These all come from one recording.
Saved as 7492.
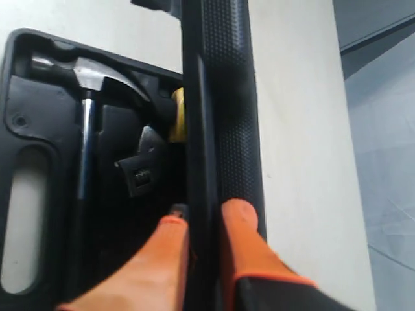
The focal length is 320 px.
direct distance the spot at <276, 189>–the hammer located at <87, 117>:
263 mm.
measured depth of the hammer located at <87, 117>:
257 mm.
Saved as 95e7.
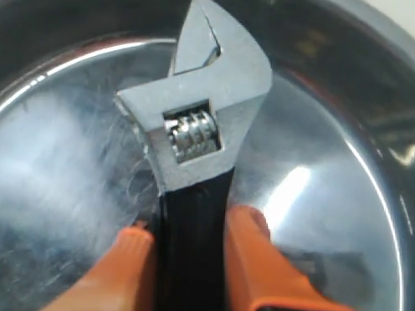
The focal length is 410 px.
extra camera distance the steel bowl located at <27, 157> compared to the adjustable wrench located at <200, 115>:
43 mm.
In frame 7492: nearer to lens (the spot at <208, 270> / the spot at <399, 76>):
The spot at <208, 270>.
